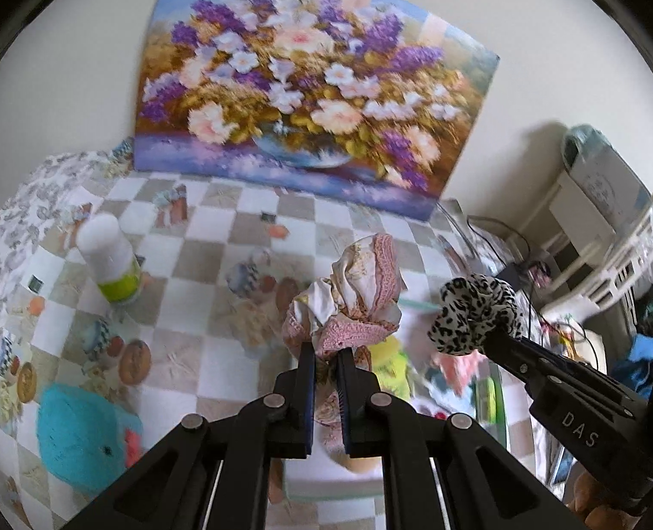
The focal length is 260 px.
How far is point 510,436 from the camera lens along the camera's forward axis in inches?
10.52

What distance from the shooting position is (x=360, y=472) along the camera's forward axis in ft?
0.672

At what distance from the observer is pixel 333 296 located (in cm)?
11.7

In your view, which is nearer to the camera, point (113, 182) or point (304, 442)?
point (304, 442)

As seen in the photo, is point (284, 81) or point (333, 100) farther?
point (333, 100)

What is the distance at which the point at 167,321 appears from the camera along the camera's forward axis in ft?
0.813

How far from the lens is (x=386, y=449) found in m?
0.060

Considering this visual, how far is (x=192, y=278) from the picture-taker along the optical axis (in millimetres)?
290

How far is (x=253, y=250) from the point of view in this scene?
34.0cm

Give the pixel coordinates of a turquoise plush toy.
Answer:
(79, 438)

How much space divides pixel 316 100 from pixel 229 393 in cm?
41.4

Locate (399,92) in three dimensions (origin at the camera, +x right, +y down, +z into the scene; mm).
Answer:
(119, -283, 348)

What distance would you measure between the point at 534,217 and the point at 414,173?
45.2cm

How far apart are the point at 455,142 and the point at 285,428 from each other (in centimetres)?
50.3

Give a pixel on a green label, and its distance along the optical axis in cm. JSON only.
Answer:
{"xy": [120, 285], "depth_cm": 20.9}

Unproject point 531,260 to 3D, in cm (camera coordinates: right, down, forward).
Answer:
(64.3, -2.7, 64.1)

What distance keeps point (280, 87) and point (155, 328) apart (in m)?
0.375

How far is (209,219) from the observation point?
0.353 m

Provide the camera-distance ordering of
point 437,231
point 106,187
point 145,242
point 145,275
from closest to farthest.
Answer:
point 145,275, point 145,242, point 106,187, point 437,231
